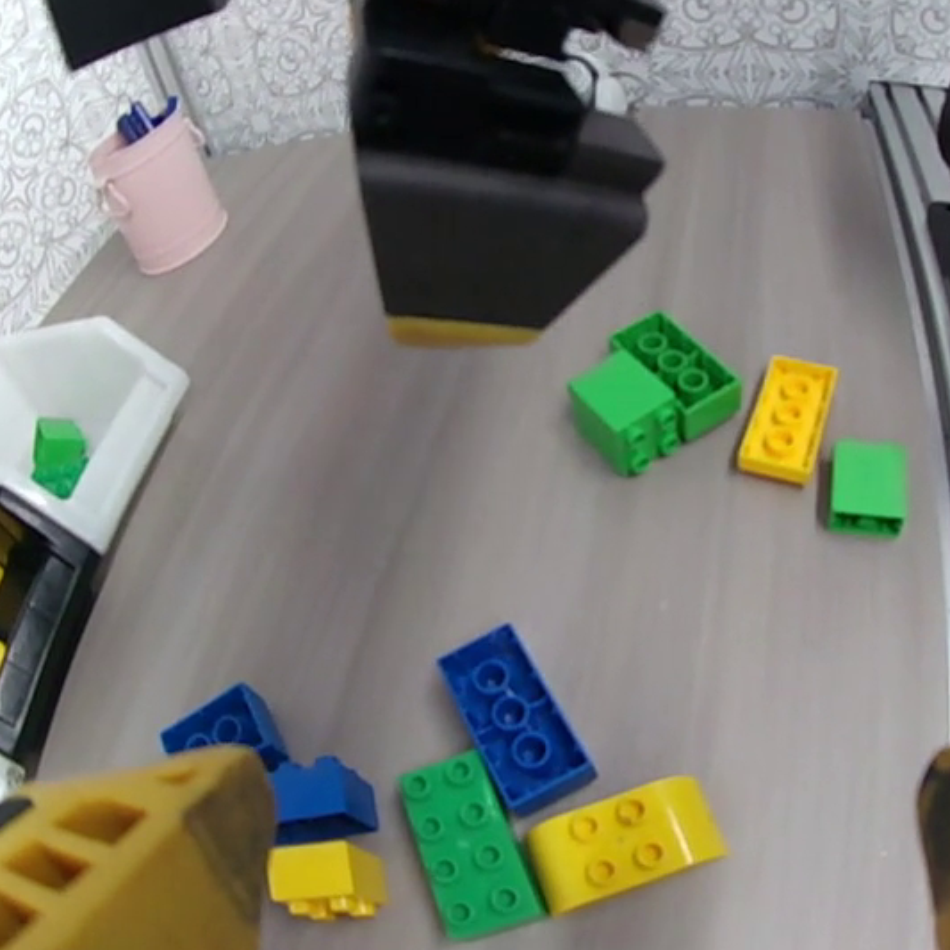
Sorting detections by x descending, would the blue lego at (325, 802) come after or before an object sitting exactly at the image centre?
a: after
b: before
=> a: after
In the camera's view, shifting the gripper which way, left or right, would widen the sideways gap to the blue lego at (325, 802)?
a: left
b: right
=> b: right
